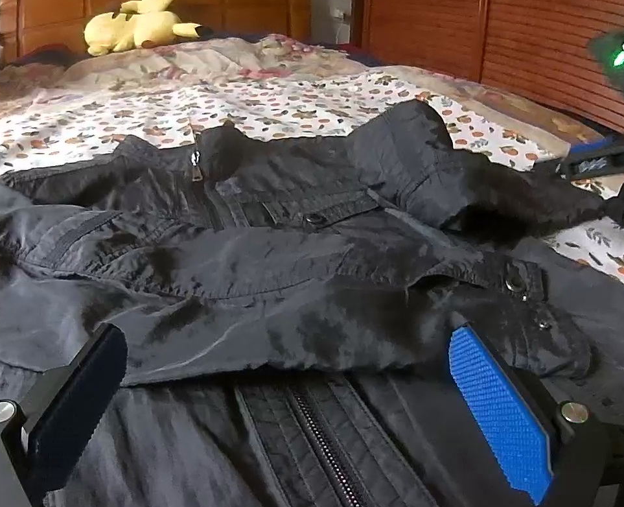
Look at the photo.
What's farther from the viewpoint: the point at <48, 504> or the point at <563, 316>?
point at <563, 316>
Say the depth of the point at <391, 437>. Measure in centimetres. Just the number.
17.6
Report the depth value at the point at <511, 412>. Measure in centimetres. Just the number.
7.8
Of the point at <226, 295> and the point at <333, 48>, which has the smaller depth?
point at <226, 295>
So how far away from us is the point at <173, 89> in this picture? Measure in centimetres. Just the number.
90.3
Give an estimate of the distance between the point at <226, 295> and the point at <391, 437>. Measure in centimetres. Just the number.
14.4
